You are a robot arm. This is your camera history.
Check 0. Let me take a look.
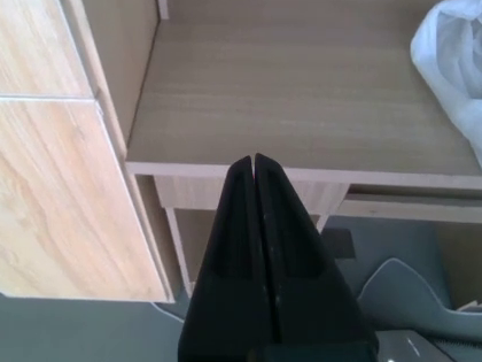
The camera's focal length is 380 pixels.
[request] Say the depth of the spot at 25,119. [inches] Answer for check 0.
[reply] around 14.5 inches
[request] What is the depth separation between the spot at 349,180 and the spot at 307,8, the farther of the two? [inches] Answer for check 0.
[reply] around 6.5 inches
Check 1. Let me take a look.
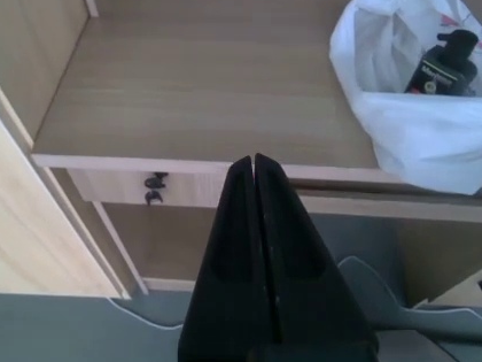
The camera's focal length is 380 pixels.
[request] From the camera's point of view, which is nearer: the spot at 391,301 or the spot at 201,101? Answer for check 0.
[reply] the spot at 201,101
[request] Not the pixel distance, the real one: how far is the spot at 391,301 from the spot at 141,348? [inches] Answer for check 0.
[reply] around 24.8 inches
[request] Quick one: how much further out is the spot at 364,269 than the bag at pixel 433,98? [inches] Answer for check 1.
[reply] around 24.4 inches
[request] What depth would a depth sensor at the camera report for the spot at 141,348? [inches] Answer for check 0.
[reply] around 34.4 inches
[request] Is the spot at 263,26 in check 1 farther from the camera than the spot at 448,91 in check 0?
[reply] yes
